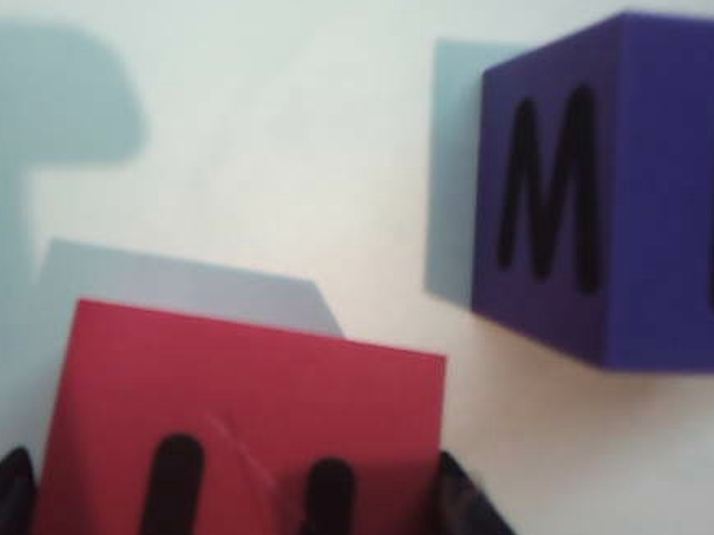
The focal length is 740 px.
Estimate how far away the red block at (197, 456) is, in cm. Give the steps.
Actual size ~ 5.0 cm
Endpoints: (52, 435), (430, 492)
Apparent size = sqrt((430 - 52)**2 + (492 - 435)**2) = 382 px
Distance = focal length * actual size / apparent size = 740 * 5.0 / 382 = 9.7 cm
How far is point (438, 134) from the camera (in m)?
0.154
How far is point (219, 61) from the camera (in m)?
0.147
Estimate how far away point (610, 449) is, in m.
0.160
